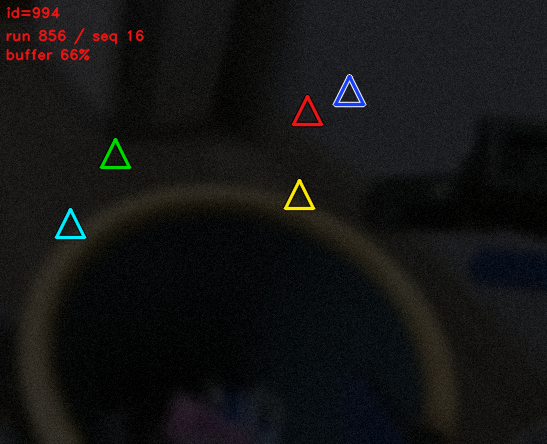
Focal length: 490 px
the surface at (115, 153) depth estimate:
31.1 in.
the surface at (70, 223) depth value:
25.3 in.
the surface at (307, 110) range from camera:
32.7 in.
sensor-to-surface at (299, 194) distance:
33.4 in.
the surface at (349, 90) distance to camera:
29.6 in.
